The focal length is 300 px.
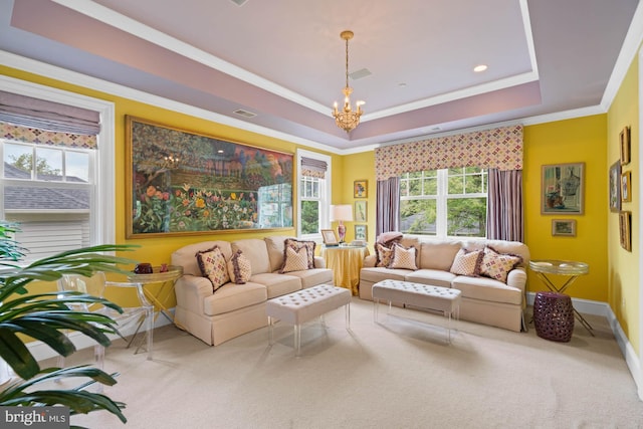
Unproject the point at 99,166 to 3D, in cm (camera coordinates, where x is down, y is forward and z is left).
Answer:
(-51, 323, 235)

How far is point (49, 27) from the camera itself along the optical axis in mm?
2348

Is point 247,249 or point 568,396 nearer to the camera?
point 568,396

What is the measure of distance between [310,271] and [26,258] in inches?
122

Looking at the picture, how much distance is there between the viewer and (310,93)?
4.35m

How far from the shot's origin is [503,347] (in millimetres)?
3102

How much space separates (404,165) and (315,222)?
6.61 feet

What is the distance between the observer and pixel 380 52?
10.6 feet

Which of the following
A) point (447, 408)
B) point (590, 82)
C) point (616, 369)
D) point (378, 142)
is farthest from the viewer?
point (378, 142)

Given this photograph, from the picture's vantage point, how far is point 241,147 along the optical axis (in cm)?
456

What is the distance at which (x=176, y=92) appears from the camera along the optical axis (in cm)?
344

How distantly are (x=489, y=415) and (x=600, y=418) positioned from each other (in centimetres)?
72

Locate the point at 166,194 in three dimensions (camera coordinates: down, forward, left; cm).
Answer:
(-25, 372, 190)

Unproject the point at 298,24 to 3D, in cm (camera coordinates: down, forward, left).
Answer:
(-173, 276, 21)

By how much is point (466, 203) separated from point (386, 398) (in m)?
3.75

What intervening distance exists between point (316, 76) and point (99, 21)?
220 centimetres

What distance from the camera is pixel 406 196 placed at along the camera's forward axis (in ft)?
18.7

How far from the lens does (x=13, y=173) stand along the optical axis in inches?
110

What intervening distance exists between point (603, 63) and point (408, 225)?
3.44 meters

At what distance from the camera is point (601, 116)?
3.91 meters

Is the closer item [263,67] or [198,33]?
[198,33]

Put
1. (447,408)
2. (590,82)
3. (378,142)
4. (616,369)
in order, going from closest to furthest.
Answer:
(447,408), (616,369), (590,82), (378,142)

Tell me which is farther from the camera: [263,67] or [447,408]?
[263,67]
